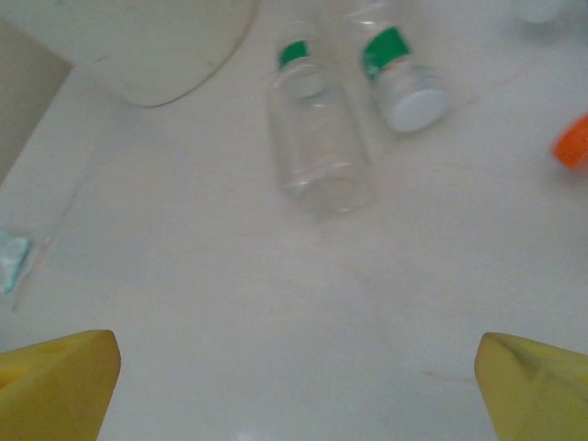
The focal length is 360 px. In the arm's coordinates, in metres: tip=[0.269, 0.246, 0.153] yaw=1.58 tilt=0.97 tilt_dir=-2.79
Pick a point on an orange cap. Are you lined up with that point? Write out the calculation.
Orange cap: at (571, 149)
Spot straight below the gripper: (400, 368)
Offset right in the picture ≈ 0.102 m
Offset up in the picture ≈ 0.099 m
Picture right, in the arm's axes = (cos(yaw), sin(yaw)) = (cos(1.58), sin(1.58)) = (-0.009, 1.000)
Picture up, in the arm's axes = (-sin(yaw), cos(yaw)) = (-1.000, -0.009)
Move = offset right × picture right + offset up × picture up = 0.102 × (-0.009, 1.000) + 0.099 × (-1.000, -0.009) = (-0.100, 0.101) m
Target = tip + move = (0.269, 0.246) + (-0.100, 0.101) = (0.169, 0.347) m
Length of the move = √((-0.100)² + 0.101²) = 0.142 m
Lined up (within 0.02 m)? 0.142 ≥ 0.02, so no
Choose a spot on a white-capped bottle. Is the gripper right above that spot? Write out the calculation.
White-capped bottle: at (317, 141)
Spot straight below the gripper: (400, 368)
Offset right in the picture ≈ -0.028 m
Offset up in the picture ≈ 0.131 m
Picture right, in the arm's axes = (cos(yaw), sin(yaw)) = (cos(1.58), sin(1.58)) = (-0.009, 1.000)
Picture up, in the arm's axes = (-sin(yaw), cos(yaw)) = (-1.000, -0.009)
Move = offset right × picture right + offset up × picture up = -0.028 × (-0.009, 1.000) + 0.131 × (-1.000, -0.009) = (-0.131, -0.029) m
Target = tip + move = (0.269, 0.246) + (-0.131, -0.029) = (0.138, 0.217) m
Length of the move = √((-0.131)² + (-0.029)²) = 0.134 m
Lined up (within 0.02 m)? 0.134 ≥ 0.02, so no
